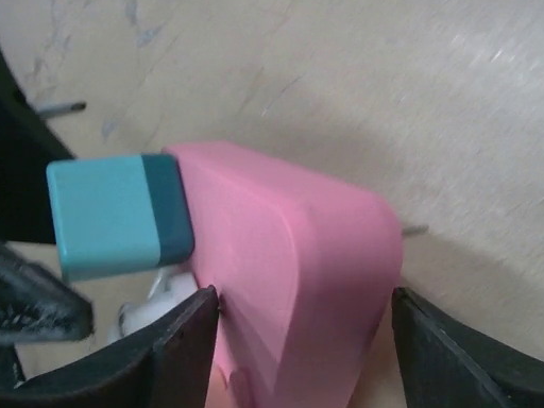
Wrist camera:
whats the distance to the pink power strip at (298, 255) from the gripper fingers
around 4.7 centimeters
